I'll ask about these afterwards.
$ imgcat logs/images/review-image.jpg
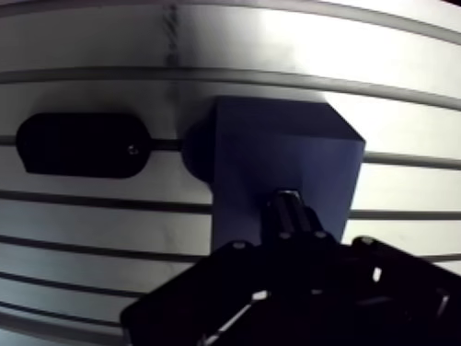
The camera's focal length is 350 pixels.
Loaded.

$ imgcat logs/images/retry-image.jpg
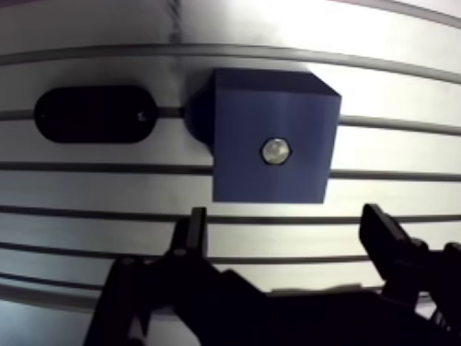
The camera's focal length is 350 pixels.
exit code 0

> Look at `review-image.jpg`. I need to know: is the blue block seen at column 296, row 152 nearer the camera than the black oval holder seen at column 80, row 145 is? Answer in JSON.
{"value": true}
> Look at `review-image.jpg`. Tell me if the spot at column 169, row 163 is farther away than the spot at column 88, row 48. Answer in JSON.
{"value": true}
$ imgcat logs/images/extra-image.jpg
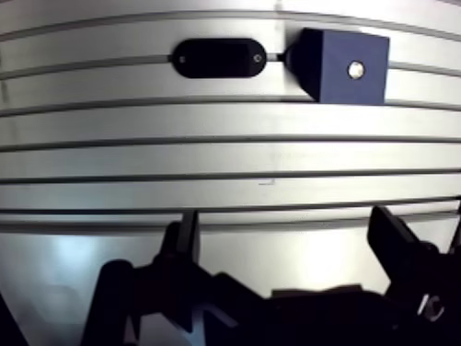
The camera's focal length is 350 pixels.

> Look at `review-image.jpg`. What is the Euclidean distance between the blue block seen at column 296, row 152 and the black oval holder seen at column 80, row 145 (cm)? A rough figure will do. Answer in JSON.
{"value_cm": 14}
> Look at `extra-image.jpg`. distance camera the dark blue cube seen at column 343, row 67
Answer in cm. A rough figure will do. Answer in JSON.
{"value_cm": 33}
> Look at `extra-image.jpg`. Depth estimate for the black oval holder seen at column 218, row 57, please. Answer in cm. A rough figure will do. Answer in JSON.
{"value_cm": 37}
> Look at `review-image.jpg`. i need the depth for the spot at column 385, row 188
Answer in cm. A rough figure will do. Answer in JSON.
{"value_cm": 26}
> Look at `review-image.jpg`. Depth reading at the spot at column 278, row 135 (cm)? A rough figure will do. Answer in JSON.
{"value_cm": 16}
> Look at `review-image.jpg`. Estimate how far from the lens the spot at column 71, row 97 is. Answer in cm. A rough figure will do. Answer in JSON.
{"value_cm": 22}
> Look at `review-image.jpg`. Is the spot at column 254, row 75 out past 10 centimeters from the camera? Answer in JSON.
{"value": true}
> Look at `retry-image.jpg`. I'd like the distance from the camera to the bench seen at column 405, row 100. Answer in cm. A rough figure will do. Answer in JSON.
{"value_cm": 27}
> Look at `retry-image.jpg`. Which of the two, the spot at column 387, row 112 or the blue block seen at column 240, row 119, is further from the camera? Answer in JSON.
{"value": "spot at column 387, row 112"}
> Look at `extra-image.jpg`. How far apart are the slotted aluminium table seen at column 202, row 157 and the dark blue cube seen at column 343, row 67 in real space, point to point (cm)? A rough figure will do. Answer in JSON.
{"value_cm": 20}
